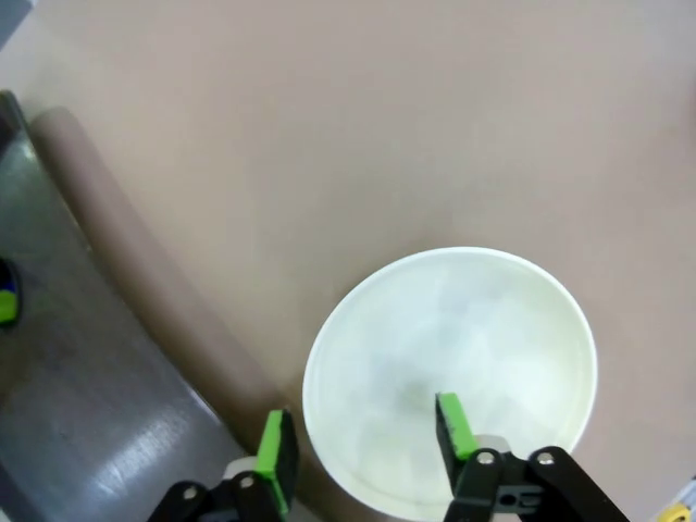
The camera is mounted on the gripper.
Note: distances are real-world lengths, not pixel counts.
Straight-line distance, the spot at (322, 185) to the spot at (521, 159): ten centimetres.
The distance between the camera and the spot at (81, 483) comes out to eighteen centimetres.
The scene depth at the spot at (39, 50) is seventeen centimetres.
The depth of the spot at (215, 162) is eighteen centimetres.
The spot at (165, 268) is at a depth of eighteen centimetres.
